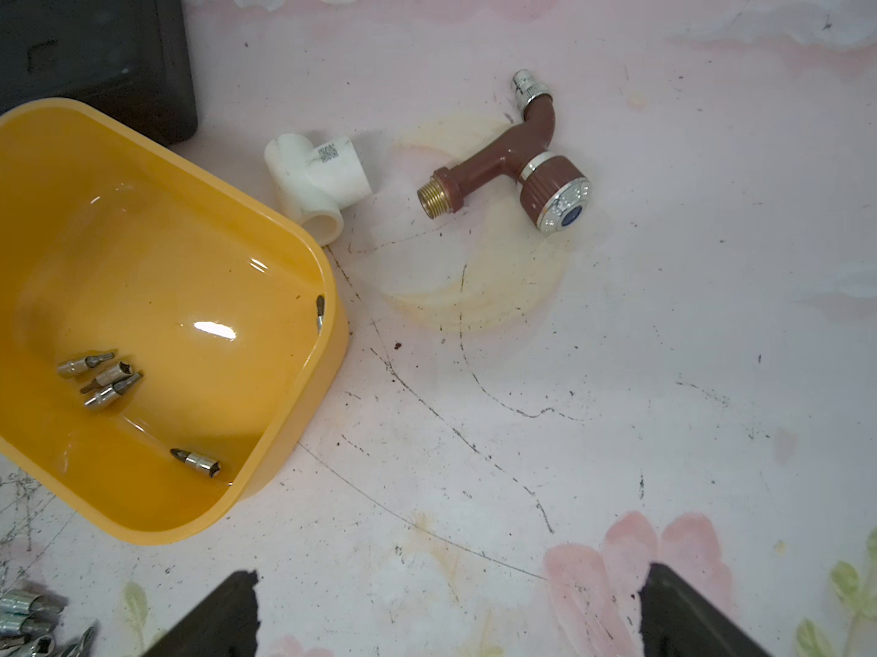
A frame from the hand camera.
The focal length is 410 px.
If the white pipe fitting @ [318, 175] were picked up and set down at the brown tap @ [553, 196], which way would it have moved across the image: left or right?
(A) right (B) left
A
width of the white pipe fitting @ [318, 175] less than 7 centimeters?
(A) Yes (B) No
A
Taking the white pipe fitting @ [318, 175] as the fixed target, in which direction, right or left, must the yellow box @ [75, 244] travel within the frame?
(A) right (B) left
A
